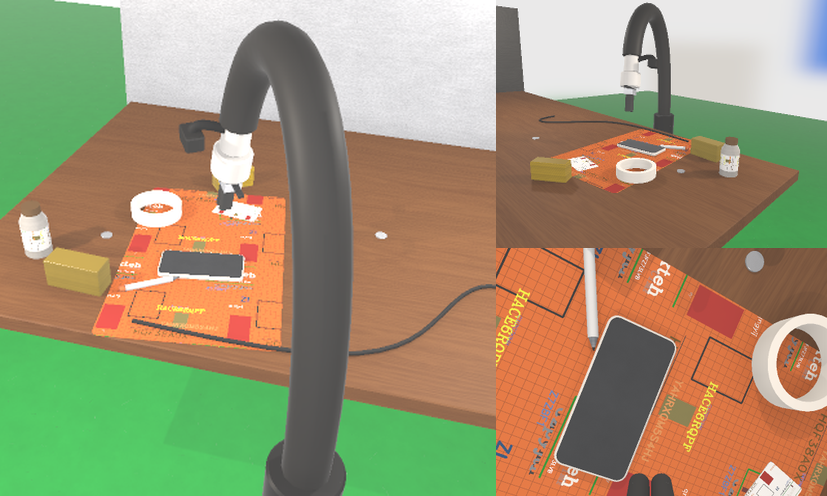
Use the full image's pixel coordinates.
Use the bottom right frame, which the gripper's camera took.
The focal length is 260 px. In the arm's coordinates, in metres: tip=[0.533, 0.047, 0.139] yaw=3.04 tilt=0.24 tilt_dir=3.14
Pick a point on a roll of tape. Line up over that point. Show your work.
Roll of tape: at (768, 363)
Spot straight below the gripper: (623, 441)
Offset right in the image: about 0.136 m
Offset up in the image: about 0.069 m
Image right, in the arm's axes = (cos(yaw), sin(yaw)) = (cos(3.04), sin(3.04)) = (-0.995, 0.101)
Image up, in the arm's axes = (-sin(yaw), cos(yaw)) = (-0.101, -0.995)
Move = offset right * image right + offset up * image up = 0.136 * (-0.995, 0.101) + 0.069 * (-0.101, -0.995) = (-0.142, -0.055) m
Goal = tip + move = (0.533, 0.047) + (-0.142, -0.055) = (0.391, -0.008) m
Length of the move = sqrt((-0.142)^2 + (-0.055)^2) = 0.152 m
Lined up before the move (within 0.02 m)? 0.152 >= 0.02, so no
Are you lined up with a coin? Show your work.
Coin: at (754, 261)
Spot straight below the gripper: (623, 441)
Offset right in the image: about 0.134 m
Offset up in the image: about 0.172 m
Image right, in the arm's axes = (cos(yaw), sin(yaw)) = (cos(3.04), sin(3.04)) = (-0.995, 0.101)
Image up, in the arm's axes = (-sin(yaw), cos(yaw)) = (-0.101, -0.995)
Move = offset right * image right + offset up * image up = 0.134 * (-0.995, 0.101) + 0.172 * (-0.101, -0.995) = (-0.151, -0.158) m
Goal = tip + move = (0.533, 0.047) + (-0.151, -0.158) = (0.382, -0.111) m
Length of the move = sqrt((-0.151)^2 + (-0.158)^2) = 0.219 m
Lined up (within 0.02 m)? 0.219 >= 0.02, so no
